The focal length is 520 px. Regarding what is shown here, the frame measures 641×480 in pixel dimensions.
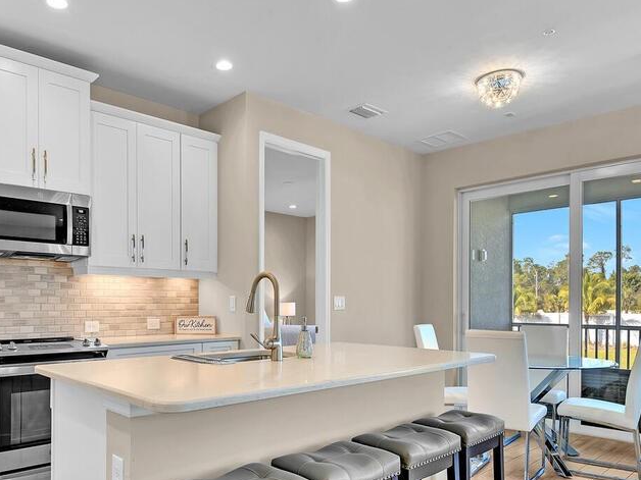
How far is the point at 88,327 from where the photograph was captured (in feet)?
12.7

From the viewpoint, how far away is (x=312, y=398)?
2.20m

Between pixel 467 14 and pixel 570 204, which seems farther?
pixel 570 204

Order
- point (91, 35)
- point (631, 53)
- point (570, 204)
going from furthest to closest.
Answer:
point (570, 204), point (631, 53), point (91, 35)

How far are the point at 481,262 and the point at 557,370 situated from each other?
2.05 meters

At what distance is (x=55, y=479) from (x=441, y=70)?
366cm

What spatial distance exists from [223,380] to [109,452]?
457 millimetres

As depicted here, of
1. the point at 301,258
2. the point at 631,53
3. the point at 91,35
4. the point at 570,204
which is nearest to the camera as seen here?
the point at 91,35

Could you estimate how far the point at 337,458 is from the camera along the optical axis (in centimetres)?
190

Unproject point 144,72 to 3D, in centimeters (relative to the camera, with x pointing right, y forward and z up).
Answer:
(-132, 391, 123)

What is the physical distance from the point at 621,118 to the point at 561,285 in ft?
5.02

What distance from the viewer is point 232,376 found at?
1.89 metres

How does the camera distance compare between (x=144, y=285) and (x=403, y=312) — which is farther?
(x=403, y=312)

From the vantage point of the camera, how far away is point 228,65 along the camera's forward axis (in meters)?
3.88

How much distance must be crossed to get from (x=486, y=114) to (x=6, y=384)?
4.47m

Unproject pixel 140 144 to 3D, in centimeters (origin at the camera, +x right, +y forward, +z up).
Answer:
(-142, 406, 75)

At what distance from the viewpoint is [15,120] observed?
325 cm

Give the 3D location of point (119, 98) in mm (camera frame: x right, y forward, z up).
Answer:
(-1644, 4239, 1149)

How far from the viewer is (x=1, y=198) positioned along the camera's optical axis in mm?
3116

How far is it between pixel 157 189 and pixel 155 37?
116cm

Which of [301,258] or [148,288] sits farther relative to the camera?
[301,258]

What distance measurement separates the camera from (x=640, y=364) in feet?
12.4

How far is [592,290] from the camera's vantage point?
5.15 m
